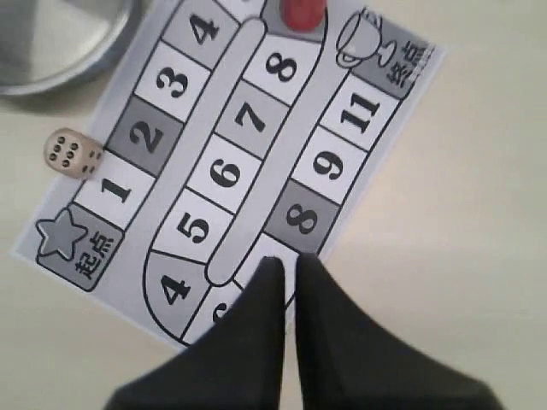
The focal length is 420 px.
Input: Which is the smaller object in reality, the star start square or the die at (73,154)?
Output: the die
Input: In the image, is the numbered board at (245,128) down or up with respect to the star start square?
Output: up
Input: Please state how far the numbered board at (245,128) has to travel left/right, up/down and forward/back, in directions relative to the camera, to get to the die at (73,154). Use centimetres.
Output: 11.9 centimeters to the left; 2.2 centimeters down; 2.5 centimeters back
Input: To end up at the numbered board at (245,128), should the star start square be nudged left or right?
Output: right
